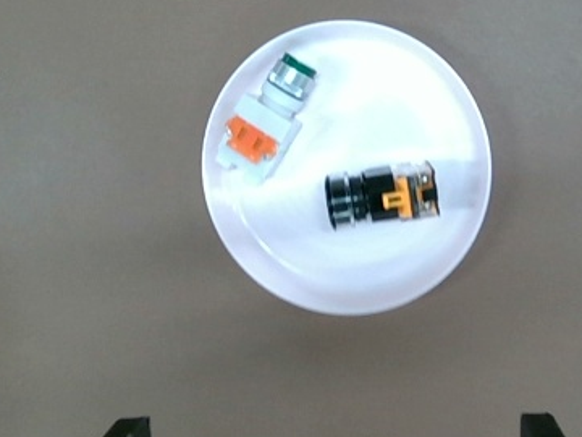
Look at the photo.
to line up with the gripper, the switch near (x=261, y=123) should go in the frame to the right.
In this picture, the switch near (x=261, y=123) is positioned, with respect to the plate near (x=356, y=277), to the left.
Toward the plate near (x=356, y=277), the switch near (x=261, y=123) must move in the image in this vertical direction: down.
